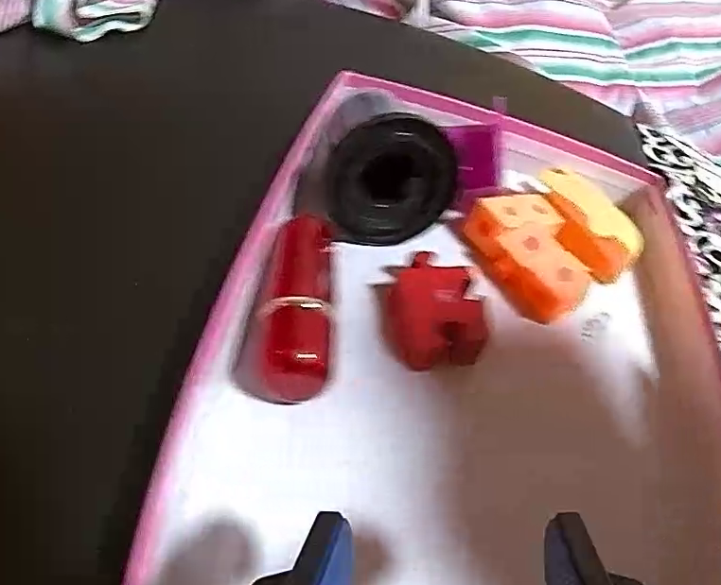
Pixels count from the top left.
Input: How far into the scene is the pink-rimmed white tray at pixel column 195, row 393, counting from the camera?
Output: 15.1 cm
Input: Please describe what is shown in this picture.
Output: A white tray with a pink rim rests on a dark surface and holds several colourful objects, including a red cylinder, a red notched piece, a round black object and orange and yellow blocks, with two gripper fingers visible at the bottom edge.
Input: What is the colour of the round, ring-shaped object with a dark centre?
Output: Black
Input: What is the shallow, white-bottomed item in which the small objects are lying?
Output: It is a tray with a pink rim.
